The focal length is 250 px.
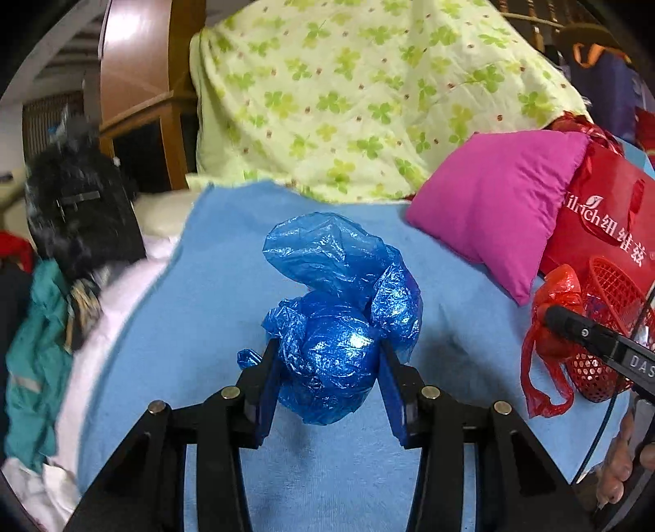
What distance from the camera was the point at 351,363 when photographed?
9.9cm

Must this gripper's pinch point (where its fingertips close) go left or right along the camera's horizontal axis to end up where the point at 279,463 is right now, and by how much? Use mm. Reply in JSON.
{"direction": "left", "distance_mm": 45}

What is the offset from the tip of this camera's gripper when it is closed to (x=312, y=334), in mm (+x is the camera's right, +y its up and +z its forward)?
(-6, 11, -23)

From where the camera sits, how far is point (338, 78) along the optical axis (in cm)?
74.6

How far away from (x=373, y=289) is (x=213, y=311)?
321 millimetres

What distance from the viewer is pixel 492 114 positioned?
0.512m

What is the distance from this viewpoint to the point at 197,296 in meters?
0.397

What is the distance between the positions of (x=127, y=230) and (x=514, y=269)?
88.2cm

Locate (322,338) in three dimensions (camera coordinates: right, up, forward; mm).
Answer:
(-2, -24, 104)

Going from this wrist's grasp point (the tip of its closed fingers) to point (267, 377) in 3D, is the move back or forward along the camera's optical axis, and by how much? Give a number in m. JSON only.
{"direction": "back", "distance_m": 0.048}

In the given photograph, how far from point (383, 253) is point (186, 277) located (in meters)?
0.442

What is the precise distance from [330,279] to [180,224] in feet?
2.127

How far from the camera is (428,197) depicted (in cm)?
52.4

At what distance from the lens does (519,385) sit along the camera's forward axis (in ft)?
0.769

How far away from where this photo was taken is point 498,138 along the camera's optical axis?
0.410 meters

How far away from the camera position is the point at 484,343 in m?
0.293

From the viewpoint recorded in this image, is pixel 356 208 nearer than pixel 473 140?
No

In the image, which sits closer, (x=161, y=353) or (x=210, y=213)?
(x=161, y=353)

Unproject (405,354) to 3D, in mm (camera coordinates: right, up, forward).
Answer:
(43, -41, 131)

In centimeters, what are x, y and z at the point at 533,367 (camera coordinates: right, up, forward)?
(29.2, -12.3, 25.1)

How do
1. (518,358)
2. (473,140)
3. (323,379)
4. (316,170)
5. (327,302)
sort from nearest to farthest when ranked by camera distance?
1. (323,379)
2. (327,302)
3. (518,358)
4. (473,140)
5. (316,170)

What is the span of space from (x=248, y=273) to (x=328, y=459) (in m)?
0.341

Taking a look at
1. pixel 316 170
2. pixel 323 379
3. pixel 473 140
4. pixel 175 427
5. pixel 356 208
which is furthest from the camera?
pixel 316 170

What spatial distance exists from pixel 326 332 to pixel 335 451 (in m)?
0.175

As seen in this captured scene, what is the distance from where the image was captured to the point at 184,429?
59mm

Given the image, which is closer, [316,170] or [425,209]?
[425,209]

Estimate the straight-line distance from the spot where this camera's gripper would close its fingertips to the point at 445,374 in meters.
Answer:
0.210
